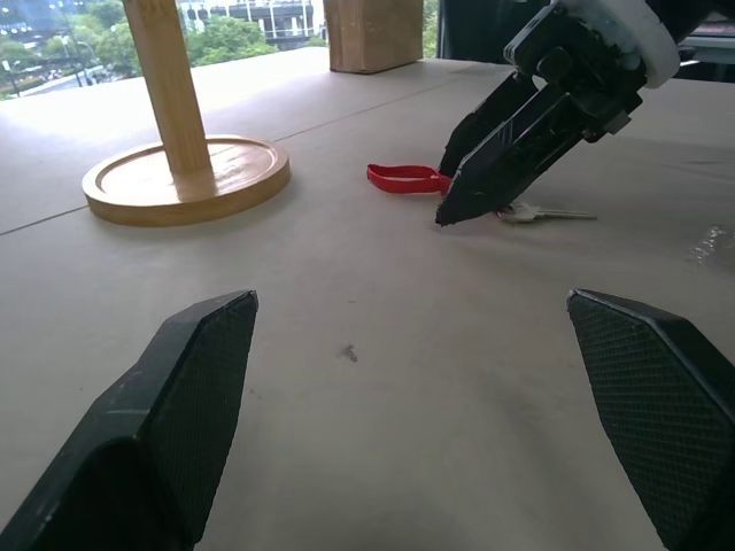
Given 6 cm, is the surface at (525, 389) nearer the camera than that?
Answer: no
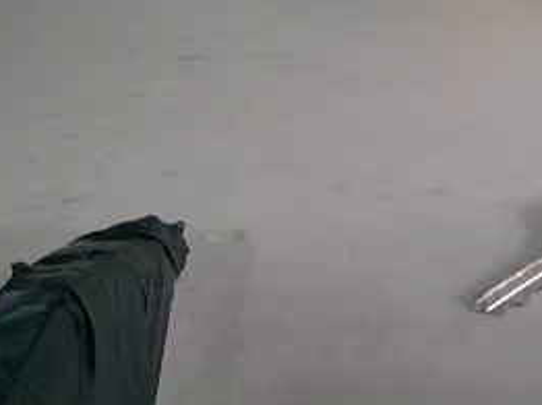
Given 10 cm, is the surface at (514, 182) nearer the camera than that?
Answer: no
